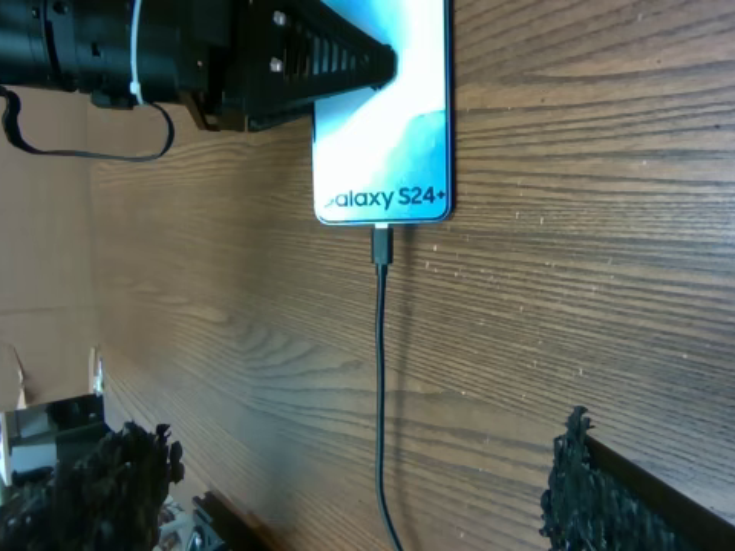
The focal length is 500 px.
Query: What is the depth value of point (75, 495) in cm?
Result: 6.5
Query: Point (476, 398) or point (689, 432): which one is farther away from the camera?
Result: point (476, 398)
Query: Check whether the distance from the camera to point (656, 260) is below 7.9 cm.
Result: No
